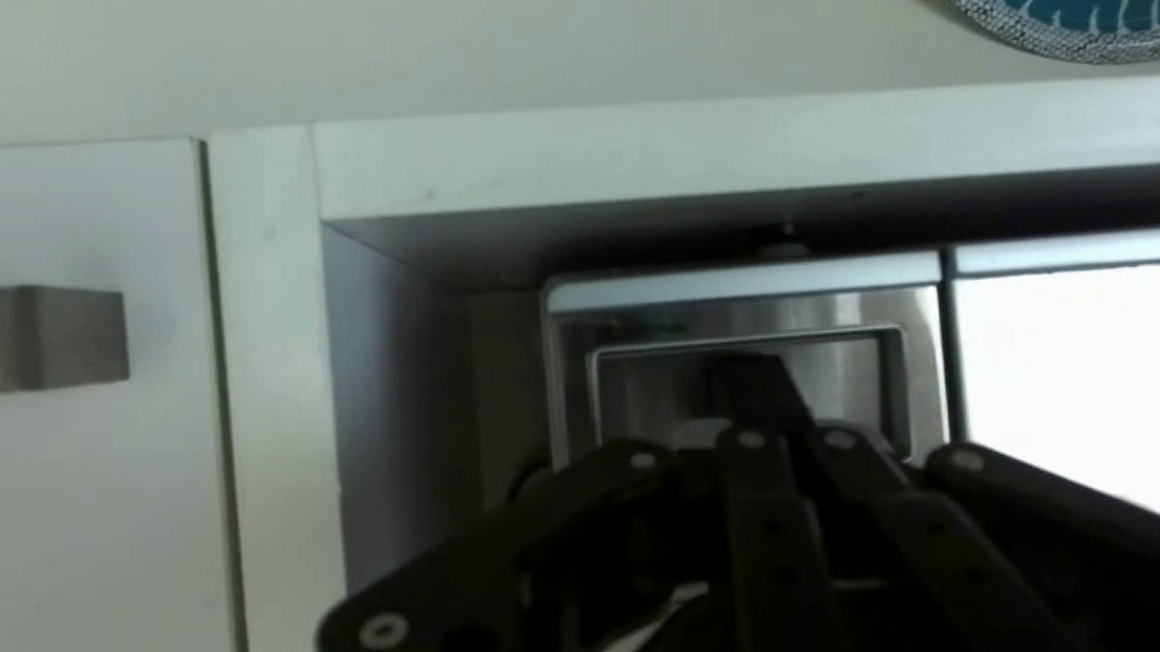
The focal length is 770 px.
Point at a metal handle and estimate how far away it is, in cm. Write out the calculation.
Pixel: (28, 340)
Edges: (22, 285), (29, 389)
Apparent size = sqrt((29 - 22)^2 + (389 - 285)^2) = 104 px
Physical size: about 1.6 cm
Distance = focal length * physical size / apparent size = 770 * 1.6 / 104 = 11.8 cm
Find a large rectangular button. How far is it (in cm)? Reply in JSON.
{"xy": [852, 376], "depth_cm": 16.6}
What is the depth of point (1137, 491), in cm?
16.9
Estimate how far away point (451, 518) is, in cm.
31.0
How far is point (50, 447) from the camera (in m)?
0.14
